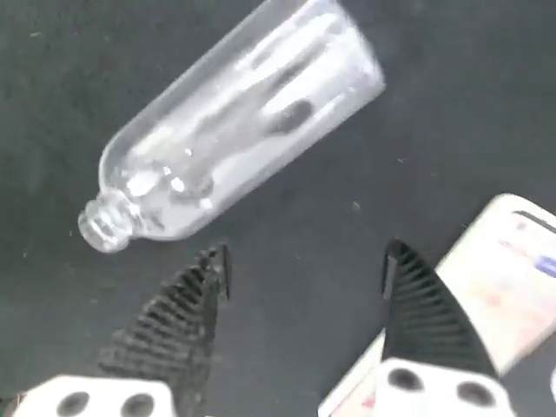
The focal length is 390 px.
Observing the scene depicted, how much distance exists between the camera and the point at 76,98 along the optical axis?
143 mm

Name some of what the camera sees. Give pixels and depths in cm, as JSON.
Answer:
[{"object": "uncapped bottle", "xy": [234, 114], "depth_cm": 14.0}]

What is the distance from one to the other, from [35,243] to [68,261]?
0.049 ft

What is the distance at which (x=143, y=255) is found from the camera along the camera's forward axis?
6.79 inches

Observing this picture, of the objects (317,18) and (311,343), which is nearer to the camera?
(317,18)

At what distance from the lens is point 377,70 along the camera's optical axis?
147 millimetres

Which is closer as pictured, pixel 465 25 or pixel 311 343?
pixel 465 25

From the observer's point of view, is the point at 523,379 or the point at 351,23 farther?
the point at 523,379

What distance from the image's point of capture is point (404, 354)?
8.5 centimetres

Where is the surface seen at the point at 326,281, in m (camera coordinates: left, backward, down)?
(-0.025, -0.186, 0.038)

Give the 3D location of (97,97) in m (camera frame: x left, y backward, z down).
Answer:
(0.063, -0.143, -0.038)

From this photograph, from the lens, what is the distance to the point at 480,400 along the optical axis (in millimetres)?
71

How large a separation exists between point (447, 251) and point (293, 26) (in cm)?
12.1

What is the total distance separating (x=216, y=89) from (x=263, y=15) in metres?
0.029

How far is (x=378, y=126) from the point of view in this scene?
0.156 m

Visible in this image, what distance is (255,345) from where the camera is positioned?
0.199m

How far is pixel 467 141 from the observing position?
0.162 m

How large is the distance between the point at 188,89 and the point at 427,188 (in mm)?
106
